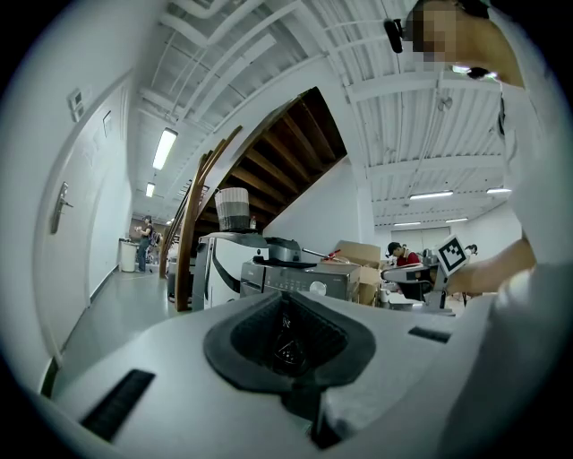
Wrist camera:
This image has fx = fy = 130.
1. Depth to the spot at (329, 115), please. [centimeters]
133.0 cm
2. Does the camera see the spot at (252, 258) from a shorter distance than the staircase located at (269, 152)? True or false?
true
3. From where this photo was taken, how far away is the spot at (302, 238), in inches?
86.6 in
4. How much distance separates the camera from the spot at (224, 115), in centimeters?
137.7 cm
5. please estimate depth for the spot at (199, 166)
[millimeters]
1749 mm
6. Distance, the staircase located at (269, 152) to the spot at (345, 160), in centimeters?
134.8 cm
